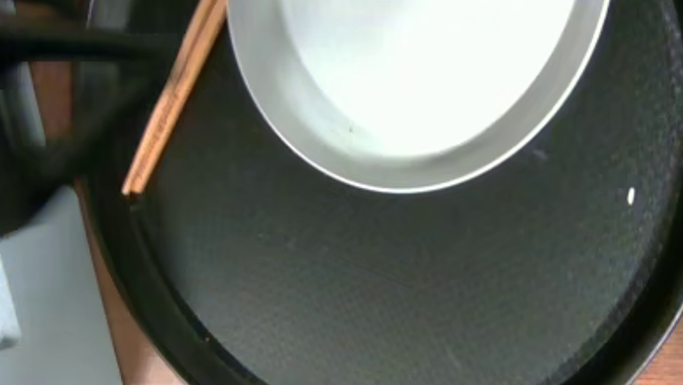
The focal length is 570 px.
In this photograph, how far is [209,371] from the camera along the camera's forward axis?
0.367 meters

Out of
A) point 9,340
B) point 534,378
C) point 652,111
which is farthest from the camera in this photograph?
point 9,340

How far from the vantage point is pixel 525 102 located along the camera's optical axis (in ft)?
0.813

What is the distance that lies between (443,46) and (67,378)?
0.326 metres

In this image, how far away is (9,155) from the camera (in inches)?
7.36

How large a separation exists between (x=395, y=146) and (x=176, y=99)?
14.7cm

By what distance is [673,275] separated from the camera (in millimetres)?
221

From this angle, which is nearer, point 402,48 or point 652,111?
point 652,111

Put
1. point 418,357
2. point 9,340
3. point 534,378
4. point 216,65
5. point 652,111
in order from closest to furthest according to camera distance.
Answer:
point 652,111 → point 534,378 → point 418,357 → point 216,65 → point 9,340

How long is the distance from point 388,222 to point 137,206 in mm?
184

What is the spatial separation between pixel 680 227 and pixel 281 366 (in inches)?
9.21

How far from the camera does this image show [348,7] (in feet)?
0.966

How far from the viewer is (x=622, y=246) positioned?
23.8cm

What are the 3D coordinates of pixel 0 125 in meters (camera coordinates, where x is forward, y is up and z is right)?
(0.184, 0.019, -0.101)

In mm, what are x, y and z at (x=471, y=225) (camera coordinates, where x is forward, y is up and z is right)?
(274, -16, 64)

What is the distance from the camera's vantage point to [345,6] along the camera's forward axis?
29.5 cm

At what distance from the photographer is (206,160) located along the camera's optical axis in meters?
0.357

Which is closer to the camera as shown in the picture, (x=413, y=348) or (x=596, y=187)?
(x=596, y=187)

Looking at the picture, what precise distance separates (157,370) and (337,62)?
25.2 centimetres

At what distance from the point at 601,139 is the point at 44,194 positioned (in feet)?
0.706

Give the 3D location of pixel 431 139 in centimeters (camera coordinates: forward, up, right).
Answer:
(27.8, 2.5, 4.4)

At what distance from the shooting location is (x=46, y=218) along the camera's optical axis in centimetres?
40.2

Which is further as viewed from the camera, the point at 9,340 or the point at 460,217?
the point at 9,340
